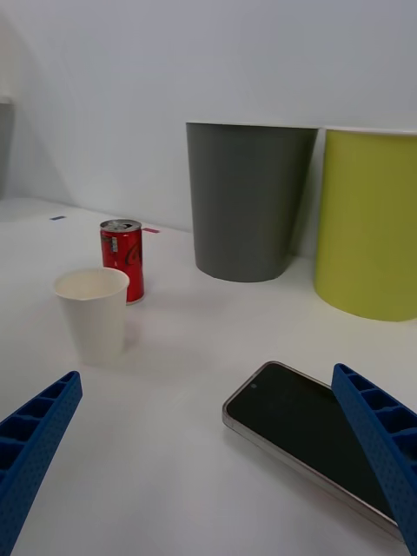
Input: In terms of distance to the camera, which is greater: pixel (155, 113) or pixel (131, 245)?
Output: Pixel (155, 113).
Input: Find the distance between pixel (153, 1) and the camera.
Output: 63.0 cm.
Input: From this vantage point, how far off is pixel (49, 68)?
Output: 81.1 cm.
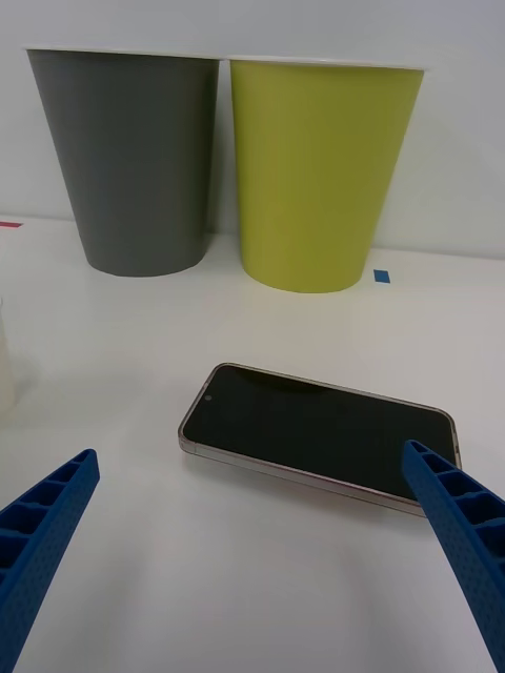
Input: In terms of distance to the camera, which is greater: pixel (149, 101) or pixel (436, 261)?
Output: Pixel (436, 261).
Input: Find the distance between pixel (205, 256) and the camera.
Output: 56.4 cm.
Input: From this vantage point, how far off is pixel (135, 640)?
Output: 18.7 cm.
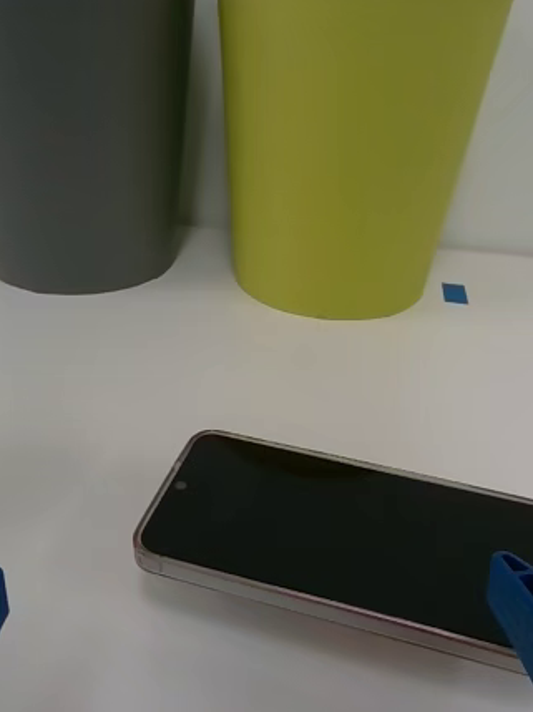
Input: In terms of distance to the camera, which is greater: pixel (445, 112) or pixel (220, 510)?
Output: Pixel (445, 112).
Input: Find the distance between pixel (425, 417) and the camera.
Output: 38.6 cm.
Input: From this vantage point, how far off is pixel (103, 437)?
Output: 35.1 cm.
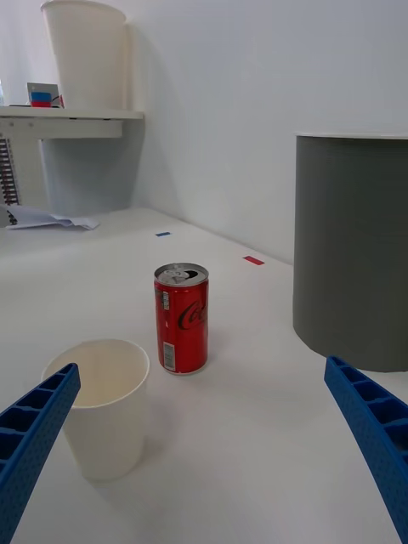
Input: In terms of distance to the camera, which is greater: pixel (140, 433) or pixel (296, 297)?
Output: Pixel (296, 297).
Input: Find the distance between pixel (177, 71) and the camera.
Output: 76.5 cm.
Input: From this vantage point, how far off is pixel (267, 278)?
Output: 55.6 cm.
